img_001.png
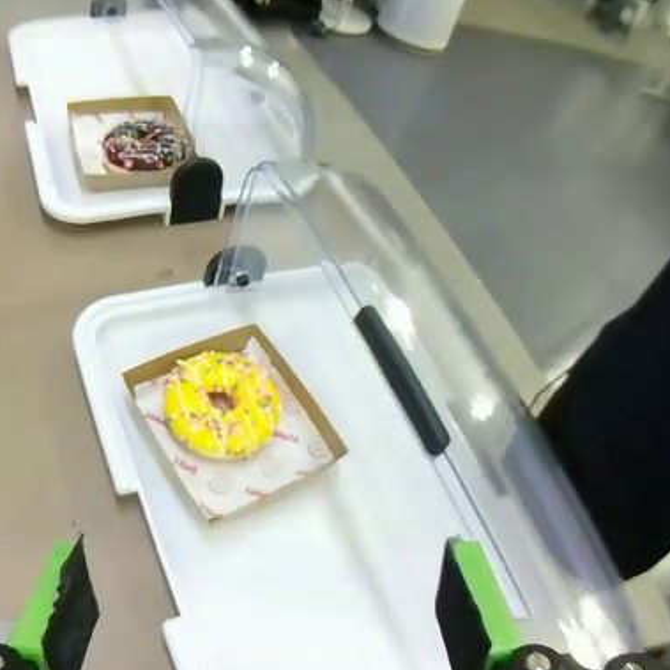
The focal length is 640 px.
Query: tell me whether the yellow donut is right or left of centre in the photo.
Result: left
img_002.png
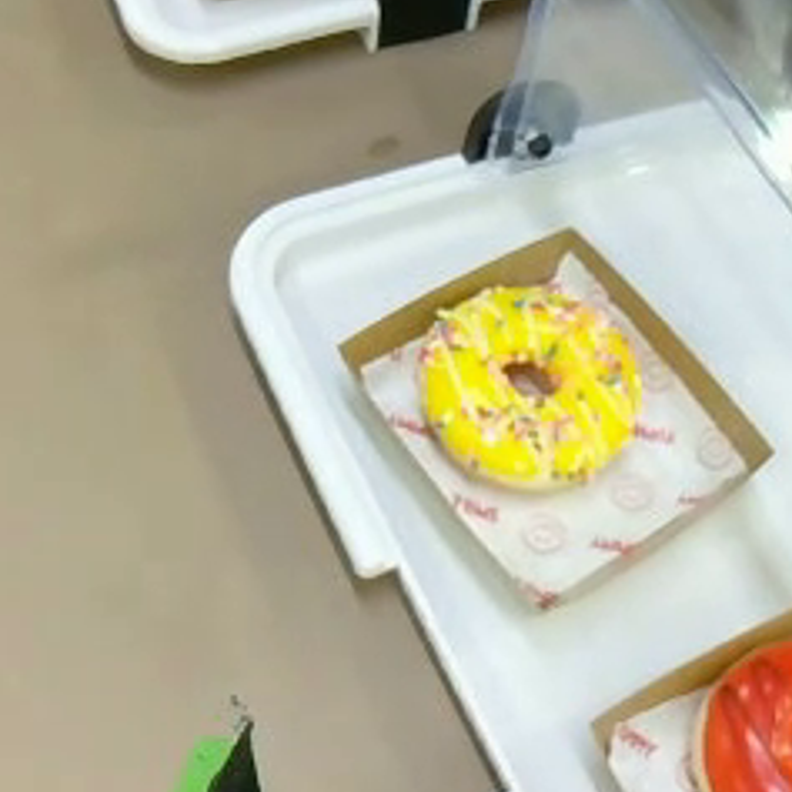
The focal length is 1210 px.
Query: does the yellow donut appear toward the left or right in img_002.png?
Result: right
